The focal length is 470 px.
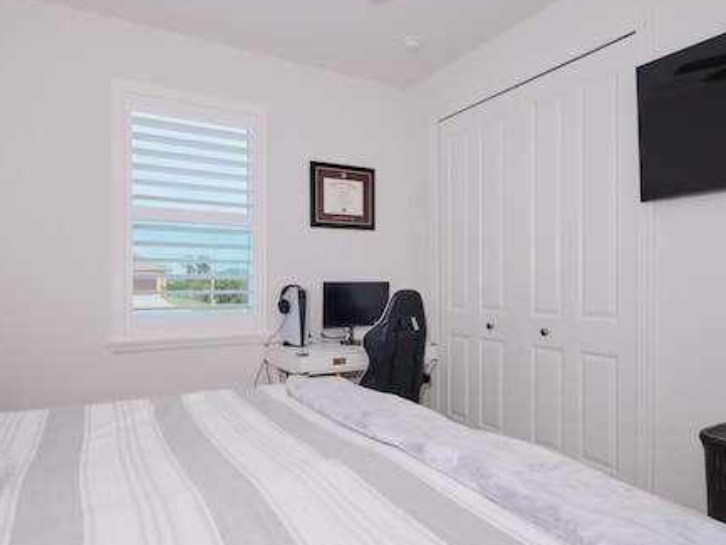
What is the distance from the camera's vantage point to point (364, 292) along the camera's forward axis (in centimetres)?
327

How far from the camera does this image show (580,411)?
2.43 metres

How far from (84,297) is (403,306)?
1.75 metres

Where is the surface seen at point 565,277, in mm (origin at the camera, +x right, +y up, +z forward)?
(1069, -23, 2507)

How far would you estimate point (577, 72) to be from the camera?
7.90ft

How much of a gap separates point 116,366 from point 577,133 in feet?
9.09

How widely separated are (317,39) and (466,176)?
1.29 meters

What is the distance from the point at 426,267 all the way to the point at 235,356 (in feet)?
4.86

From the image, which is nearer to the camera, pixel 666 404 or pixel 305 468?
pixel 305 468

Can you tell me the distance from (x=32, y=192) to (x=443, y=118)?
255cm

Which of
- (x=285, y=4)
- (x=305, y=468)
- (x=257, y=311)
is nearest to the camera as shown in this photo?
(x=305, y=468)

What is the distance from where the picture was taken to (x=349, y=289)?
126 inches

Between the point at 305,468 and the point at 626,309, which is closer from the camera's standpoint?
the point at 305,468

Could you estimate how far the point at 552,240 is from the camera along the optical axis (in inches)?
101

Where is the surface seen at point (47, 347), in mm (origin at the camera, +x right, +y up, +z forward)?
(-1646, -391, 2423)

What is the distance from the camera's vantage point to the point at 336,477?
1.05 metres

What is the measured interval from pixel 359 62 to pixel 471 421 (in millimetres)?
2519

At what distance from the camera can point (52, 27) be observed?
95.5 inches

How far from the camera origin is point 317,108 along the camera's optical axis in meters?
3.24

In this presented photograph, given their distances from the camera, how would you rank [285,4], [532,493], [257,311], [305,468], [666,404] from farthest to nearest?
[257,311] → [285,4] → [666,404] → [305,468] → [532,493]

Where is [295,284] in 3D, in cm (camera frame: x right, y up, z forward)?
(-45, -7, 313)

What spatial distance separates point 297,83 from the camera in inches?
124

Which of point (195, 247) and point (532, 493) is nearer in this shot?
point (532, 493)
